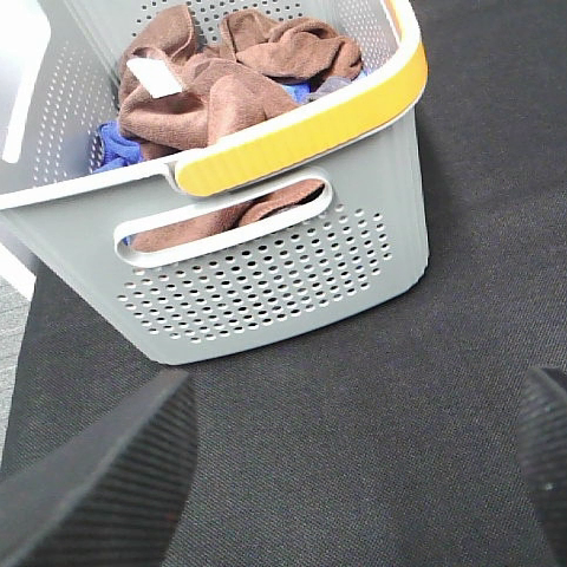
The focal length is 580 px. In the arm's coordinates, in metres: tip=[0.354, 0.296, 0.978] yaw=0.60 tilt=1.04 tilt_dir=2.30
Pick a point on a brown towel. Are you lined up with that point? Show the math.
Brown towel: pixel (210, 100)
Going straight down, the gripper lands: below the image
Offset right in the image: about -0.126 m
Offset up in the image: about 0.287 m
Image right, in the arm's axes = (cos(yaw), sin(yaw)) = (cos(0.60), sin(0.60)) = (0.825, 0.565)
Image up, in the arm's axes = (-sin(yaw), cos(yaw)) = (-0.565, 0.825)
Move = offset right * image right + offset up * image up = -0.126 * (0.825, 0.565) + 0.287 * (-0.565, 0.825) = (-0.266, 0.166) m
New position = tip + move = (0.354, 0.296) + (-0.266, 0.166) = (0.088, 0.462) m
Length of the move = sqrt((-0.266)^2 + 0.166^2) = 0.314 m
Lined up (within 0.02 m)? 0.314 >= 0.02, so no
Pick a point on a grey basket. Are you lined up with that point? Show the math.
Grey basket: pixel (275, 278)
Going straight down, the gripper lands: below the image
Offset right in the image: about -0.085 m
Offset up in the image: about 0.170 m
Image right, in the arm's axes = (cos(yaw), sin(yaw)) = (cos(0.60), sin(0.60)) = (0.825, 0.565)
Image up, in the arm's axes = (-sin(yaw), cos(yaw)) = (-0.565, 0.825)
Move = offset right * image right + offset up * image up = -0.085 * (0.825, 0.565) + 0.170 * (-0.565, 0.825) = (-0.166, 0.092) m
New position = tip + move = (0.354, 0.296) + (-0.166, 0.092) = (0.188, 0.388) m
Length of the move = sqrt((-0.166)^2 + 0.092^2) = 0.190 m
Lined up (within 0.02 m)? 0.190 >= 0.02, so no
